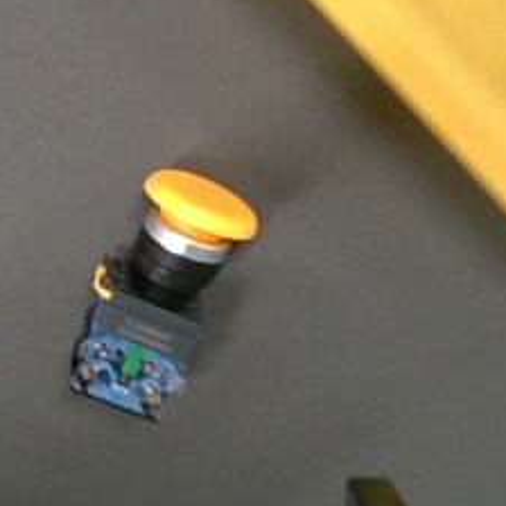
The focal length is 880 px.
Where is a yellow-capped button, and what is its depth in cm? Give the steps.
Pixel: (202, 208)
Endpoints: (145, 181), (255, 235)
Span in pixels = sqrt((255 - 145)^2 + (235 - 181)^2) = 123 px
Physical span ≈ 3.9 cm
Distance = focal length * physical span / span in pixels = 880 * 3.9 / 123 = 27.9 cm
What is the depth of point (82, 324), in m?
0.32
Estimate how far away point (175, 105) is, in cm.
29.6
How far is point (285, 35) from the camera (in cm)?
29.0
